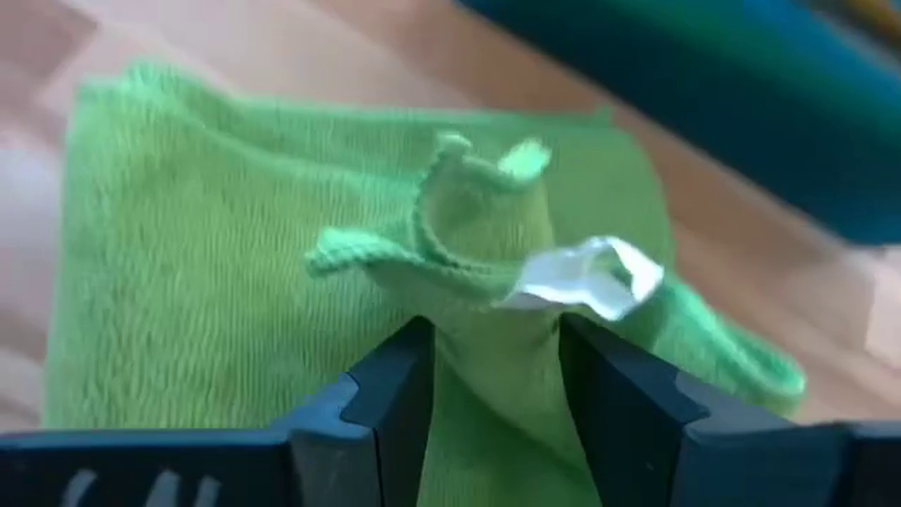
the white tag at (584,273) left/right of gripper: right
fingertip line-up move for the lime green towel at (211,282): left 7.6 centimetres, then up 0.6 centimetres
the lime green towel at (211,282) forward separation from the jaw tips along the gripper's axis: 1.6 centimetres
